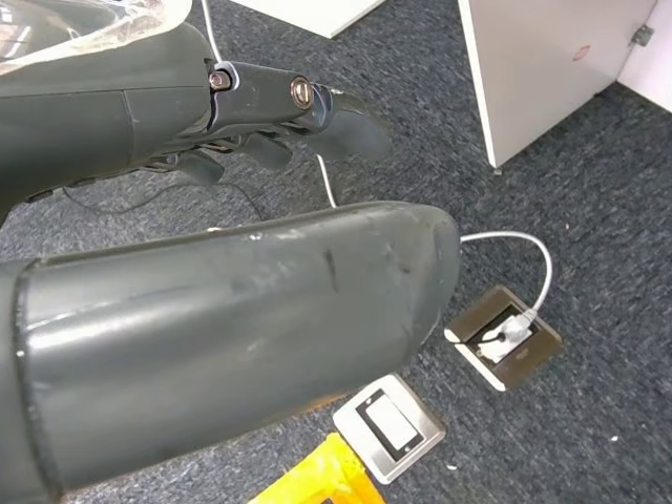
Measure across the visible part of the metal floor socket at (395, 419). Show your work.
Actual span ≈ 12.2 cm
Endpoints: (356, 453), (420, 399)
Span in the image = √((420 − 356)² + (453 − 399)²) = 84 px
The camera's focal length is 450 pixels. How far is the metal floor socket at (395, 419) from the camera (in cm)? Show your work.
Distance from the camera = focal length × actual span ÷ span in the image = 450 × 12.2 ÷ 84 = 65.4 cm
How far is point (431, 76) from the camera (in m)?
0.901
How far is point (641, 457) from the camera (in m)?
0.562
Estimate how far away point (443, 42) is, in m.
0.931
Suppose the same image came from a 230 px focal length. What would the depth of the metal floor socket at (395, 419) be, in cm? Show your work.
Distance from the camera = focal length × actual span ÷ span in the image = 230 × 12.2 ÷ 84 = 33.4 cm
